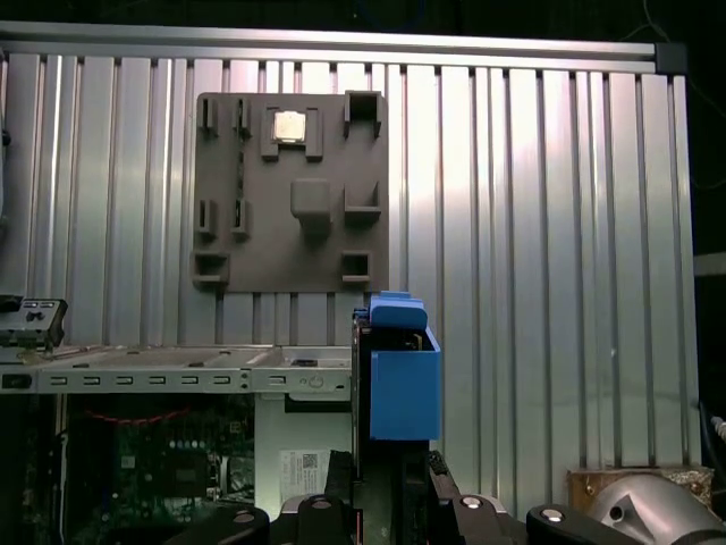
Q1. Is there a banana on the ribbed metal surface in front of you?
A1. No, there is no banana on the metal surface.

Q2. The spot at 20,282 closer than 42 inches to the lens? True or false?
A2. True.

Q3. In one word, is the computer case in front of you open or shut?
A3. Open

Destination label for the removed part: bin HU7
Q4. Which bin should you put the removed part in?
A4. Bin HU7

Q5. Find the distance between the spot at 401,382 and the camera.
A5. Approx. 5.0 inches.

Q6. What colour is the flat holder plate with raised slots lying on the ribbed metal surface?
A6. Dark grey

